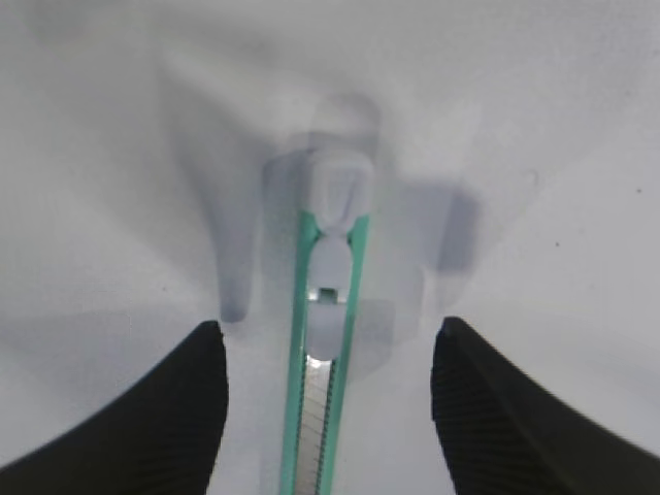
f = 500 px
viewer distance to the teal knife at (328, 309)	4.6 in.
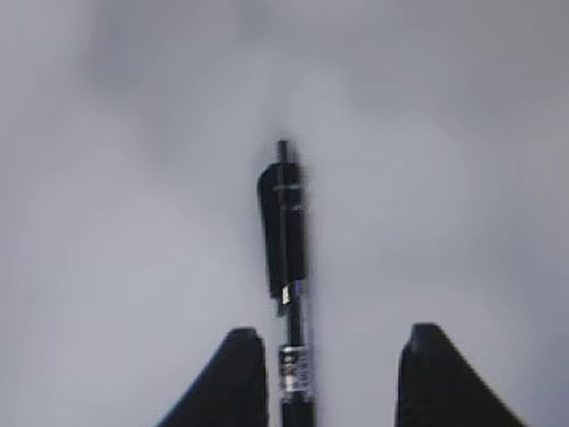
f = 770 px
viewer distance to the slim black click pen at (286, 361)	10.8 in.
